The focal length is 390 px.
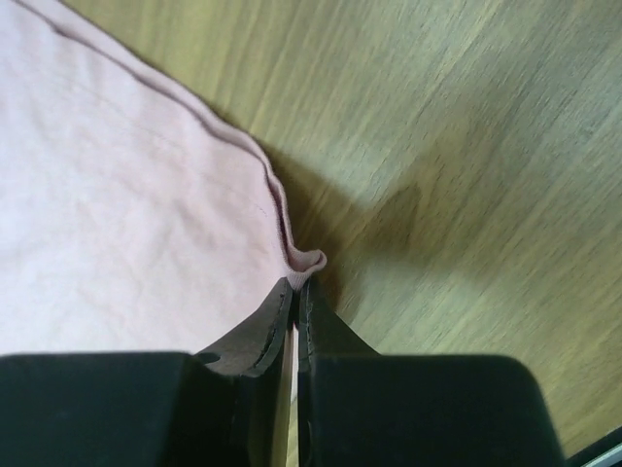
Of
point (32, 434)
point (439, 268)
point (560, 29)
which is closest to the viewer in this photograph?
point (32, 434)

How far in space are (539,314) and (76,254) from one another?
24.5cm

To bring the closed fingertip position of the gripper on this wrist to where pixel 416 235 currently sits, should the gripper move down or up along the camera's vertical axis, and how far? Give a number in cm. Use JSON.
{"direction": "up", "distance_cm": 1.9}

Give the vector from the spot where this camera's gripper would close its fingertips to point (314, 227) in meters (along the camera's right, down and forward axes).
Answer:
(0.006, -0.023, 0.015)

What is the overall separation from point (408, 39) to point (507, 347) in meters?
0.121

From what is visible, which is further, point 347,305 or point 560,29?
point 347,305

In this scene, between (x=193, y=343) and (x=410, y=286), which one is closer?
(x=410, y=286)

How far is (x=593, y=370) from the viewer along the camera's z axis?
14.2 centimetres

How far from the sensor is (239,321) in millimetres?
198

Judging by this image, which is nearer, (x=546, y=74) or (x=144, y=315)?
(x=546, y=74)

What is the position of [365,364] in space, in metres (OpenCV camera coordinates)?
(0.005, 0.011, 0.033)

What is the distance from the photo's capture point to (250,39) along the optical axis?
14.7 cm

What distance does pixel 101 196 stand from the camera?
0.206 m

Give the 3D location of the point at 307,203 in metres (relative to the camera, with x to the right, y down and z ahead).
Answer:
(-0.002, -0.014, 0.161)

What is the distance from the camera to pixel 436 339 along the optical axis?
16.1 cm

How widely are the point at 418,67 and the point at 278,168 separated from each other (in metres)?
0.066

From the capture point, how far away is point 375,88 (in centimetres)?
13.6

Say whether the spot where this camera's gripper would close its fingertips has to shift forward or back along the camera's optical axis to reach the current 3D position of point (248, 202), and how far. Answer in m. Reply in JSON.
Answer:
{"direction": "forward", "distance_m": 0.020}

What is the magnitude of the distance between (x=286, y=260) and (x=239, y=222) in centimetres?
3.0

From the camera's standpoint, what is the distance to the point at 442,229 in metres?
0.144

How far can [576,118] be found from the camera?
0.117m

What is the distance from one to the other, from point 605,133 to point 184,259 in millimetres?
181

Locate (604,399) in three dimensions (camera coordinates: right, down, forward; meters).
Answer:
(0.111, 0.062, 0.144)

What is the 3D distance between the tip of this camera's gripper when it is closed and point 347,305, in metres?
0.032

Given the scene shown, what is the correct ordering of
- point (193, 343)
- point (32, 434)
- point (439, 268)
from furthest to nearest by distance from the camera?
1. point (193, 343)
2. point (439, 268)
3. point (32, 434)

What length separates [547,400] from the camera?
0.497 ft
